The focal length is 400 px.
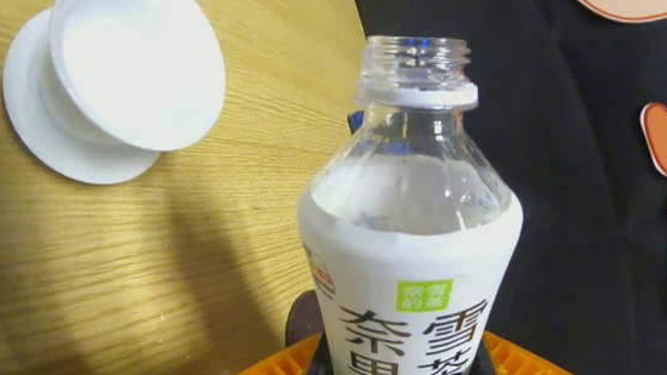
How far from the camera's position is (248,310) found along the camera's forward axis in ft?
0.70

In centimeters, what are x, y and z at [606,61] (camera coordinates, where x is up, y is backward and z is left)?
(21.6, -45.1, -40.6)

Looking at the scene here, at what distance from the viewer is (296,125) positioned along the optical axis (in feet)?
1.16

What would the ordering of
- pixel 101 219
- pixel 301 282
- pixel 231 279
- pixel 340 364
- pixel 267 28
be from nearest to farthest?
pixel 340 364, pixel 101 219, pixel 231 279, pixel 301 282, pixel 267 28

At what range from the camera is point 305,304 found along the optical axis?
0.26 m

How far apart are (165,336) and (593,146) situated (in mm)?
560

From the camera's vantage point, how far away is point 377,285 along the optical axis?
0.08 m

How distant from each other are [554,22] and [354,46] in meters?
0.34

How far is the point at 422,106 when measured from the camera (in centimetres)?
7.9

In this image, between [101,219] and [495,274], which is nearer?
[495,274]

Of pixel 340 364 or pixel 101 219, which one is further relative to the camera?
pixel 101 219

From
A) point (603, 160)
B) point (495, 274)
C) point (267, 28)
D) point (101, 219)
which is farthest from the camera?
point (603, 160)

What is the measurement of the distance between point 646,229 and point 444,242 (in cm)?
54.6

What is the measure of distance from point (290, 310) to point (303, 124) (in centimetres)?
20.1

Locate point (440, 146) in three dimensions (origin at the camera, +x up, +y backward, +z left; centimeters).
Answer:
(1.0, -8.4, -2.4)

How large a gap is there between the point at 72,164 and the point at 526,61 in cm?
59.5

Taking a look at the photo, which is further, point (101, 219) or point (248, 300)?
point (248, 300)

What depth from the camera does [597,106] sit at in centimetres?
46.0

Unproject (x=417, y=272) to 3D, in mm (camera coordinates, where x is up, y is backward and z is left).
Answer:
(-19, -74, -16)

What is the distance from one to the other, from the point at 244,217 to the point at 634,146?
526mm

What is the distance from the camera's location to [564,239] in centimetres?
48.8

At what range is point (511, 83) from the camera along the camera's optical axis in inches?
20.91

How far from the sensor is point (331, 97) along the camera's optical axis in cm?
45.4
